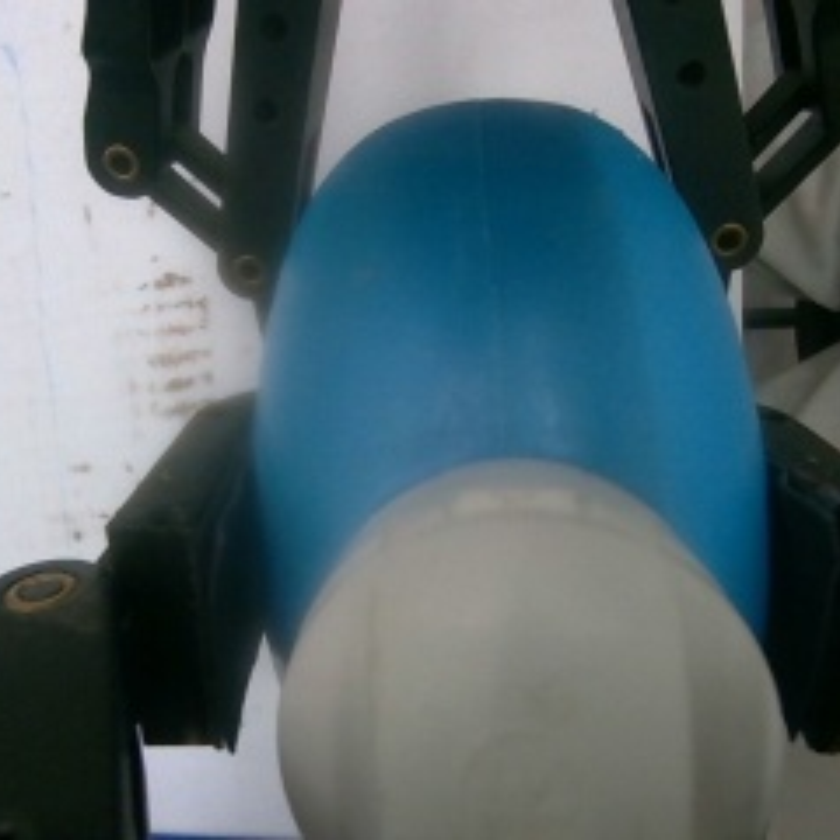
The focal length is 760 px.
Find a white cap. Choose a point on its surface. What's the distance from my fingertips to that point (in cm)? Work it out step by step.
Where the fingertips would meet: pixel (474, 470), depth ≈ 11.4 cm
White cap: pixel (530, 691), depth ≈ 5.7 cm
Ahead = object depth − fingertip depth = 5.7 − 11.4 = -5.7 cm
Right of the fingertips ≈ -0.1 cm
Down from the fingertips ≈ 1.3 cm
Total distance = √(ahead² + right² + down²) = √((-5.7)² + (-0.1)² + 1.3²) = 5.8 cm
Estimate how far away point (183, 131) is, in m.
0.109
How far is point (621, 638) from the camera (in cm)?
5.8
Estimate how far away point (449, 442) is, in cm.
7.3
